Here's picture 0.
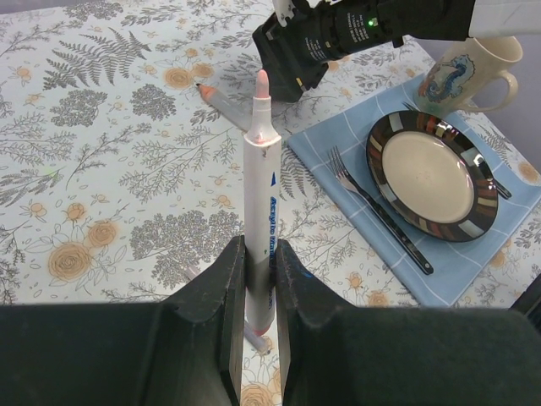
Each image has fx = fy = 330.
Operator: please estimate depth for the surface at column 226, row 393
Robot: 7.6 cm.
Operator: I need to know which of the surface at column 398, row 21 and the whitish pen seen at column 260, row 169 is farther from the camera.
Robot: The surface at column 398, row 21.
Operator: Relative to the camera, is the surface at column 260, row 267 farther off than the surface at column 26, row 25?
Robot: No.
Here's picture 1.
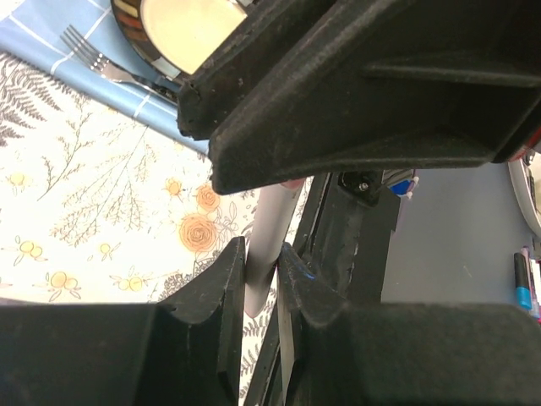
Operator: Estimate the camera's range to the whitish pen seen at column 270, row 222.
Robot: 11.5 cm.
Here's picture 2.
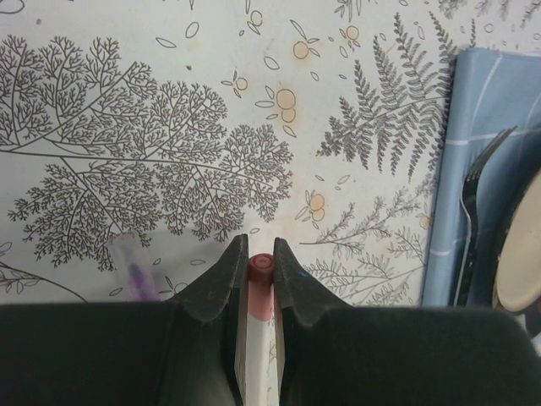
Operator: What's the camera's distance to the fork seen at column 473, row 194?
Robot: 25.7 cm.
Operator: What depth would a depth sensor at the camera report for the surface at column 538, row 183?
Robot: 28.8 cm.
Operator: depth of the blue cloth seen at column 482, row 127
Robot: 23.5 cm.
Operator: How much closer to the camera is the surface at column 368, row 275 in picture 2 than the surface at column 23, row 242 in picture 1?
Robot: 4.0 cm.
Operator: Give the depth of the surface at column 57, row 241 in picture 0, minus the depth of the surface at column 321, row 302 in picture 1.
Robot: 26.5 cm.
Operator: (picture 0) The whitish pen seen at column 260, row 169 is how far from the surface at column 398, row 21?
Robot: 27.7 cm.
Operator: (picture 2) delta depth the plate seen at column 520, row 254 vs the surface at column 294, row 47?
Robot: 15.9 cm.
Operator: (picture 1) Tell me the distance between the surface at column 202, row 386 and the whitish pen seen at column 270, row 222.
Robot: 6.4 cm.
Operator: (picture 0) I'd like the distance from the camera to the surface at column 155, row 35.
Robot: 50.1 cm.
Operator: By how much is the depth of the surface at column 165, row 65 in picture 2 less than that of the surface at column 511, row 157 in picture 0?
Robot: 46.4 cm.
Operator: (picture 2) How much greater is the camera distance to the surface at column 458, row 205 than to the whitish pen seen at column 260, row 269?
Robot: 11.5 cm.
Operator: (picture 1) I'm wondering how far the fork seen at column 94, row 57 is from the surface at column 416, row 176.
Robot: 49.3 cm.
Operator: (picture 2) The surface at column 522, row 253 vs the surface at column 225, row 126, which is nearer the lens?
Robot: The surface at column 225, row 126.
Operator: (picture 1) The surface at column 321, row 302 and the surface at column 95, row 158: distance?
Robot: 30.4 cm.
